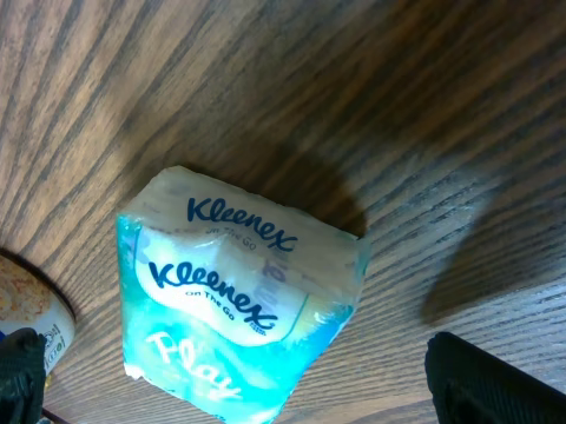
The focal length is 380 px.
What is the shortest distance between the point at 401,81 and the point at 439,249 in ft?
0.13

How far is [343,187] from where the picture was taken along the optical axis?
0.09 meters

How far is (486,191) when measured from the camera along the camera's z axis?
78 mm

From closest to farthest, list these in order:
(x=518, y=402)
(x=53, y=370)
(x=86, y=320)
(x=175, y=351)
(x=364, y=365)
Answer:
1. (x=518, y=402)
2. (x=175, y=351)
3. (x=364, y=365)
4. (x=86, y=320)
5. (x=53, y=370)

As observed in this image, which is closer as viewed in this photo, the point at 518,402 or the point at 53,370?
the point at 518,402

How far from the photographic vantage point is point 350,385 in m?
0.14

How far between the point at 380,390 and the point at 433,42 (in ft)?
0.37

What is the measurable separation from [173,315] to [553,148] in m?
0.08

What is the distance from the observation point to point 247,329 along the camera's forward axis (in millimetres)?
82

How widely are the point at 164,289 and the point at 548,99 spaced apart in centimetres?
8.0

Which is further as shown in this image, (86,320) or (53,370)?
(53,370)

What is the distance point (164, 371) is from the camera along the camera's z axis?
0.10 metres

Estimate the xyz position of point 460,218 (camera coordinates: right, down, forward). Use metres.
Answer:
(0.037, 0.001, 0.083)

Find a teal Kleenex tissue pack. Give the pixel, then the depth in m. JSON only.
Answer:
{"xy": [230, 309], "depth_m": 0.081}

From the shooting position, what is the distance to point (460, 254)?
89 mm

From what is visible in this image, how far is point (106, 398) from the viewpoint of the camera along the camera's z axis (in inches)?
8.99

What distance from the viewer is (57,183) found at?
0.11 meters

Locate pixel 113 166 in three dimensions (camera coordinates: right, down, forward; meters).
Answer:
(-0.046, -0.012, 0.101)
